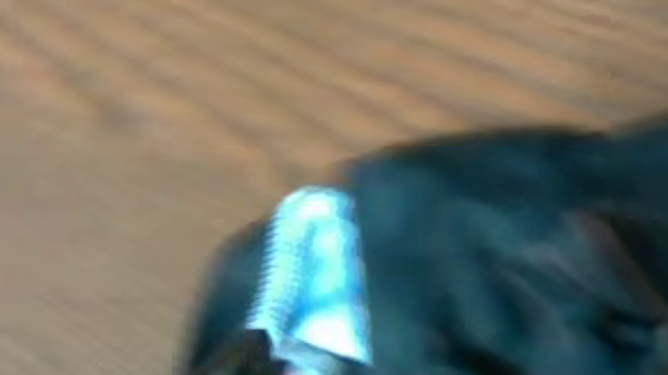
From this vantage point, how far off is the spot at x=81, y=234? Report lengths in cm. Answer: 27.1 cm or so.
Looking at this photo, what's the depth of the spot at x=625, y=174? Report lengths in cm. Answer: 19.0 cm, roughly.
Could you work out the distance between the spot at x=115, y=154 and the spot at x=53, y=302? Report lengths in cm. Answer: It's about 5.2 cm.
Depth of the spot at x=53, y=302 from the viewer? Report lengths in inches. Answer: It's 10.5 in away.
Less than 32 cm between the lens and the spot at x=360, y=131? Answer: Yes.
